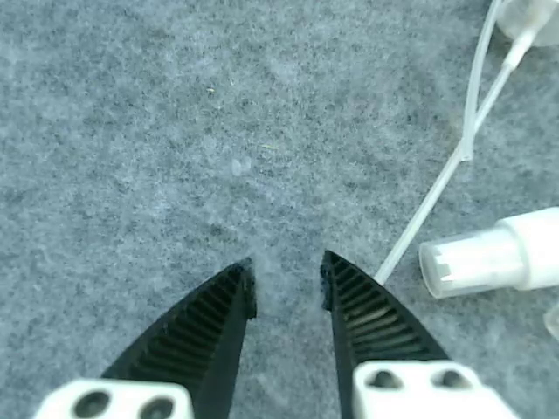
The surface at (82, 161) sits 13.7 centimetres from the camera.
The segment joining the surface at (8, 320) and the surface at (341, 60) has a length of 14.4 centimetres.
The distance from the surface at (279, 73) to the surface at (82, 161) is 7.4 centimetres.
